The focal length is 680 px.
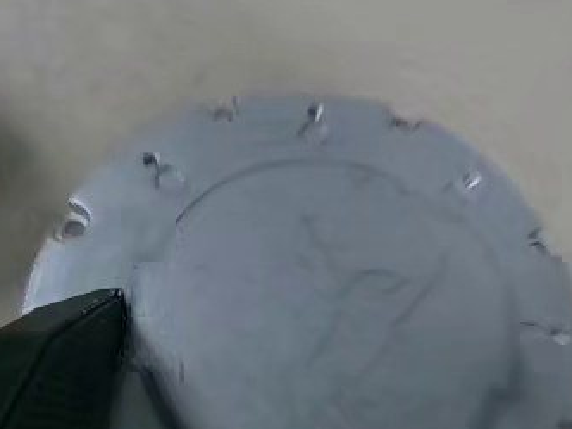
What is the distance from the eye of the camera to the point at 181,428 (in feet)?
0.305

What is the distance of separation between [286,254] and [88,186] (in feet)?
0.111

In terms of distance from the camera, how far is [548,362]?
0.109 metres

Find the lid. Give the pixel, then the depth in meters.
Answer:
(329, 338), 0.096 meters

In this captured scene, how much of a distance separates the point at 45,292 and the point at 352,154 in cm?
5.7

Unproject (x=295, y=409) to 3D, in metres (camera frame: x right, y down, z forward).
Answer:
(0.001, 0.027, 0.092)

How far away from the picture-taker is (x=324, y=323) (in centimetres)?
9.7

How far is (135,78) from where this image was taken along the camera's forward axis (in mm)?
192

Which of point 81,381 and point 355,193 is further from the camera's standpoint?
point 355,193

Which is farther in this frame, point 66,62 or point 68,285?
point 66,62

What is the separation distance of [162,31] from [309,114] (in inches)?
3.73

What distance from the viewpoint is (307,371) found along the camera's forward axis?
0.094 m

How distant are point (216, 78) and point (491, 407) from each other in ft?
0.407

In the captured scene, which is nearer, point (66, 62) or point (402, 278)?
point (402, 278)

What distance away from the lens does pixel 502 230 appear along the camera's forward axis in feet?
0.385

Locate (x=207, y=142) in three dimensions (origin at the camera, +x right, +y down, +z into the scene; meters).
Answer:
(-0.013, -0.012, 0.112)

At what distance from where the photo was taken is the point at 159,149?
0.365 feet

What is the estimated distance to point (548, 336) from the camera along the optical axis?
0.111 m
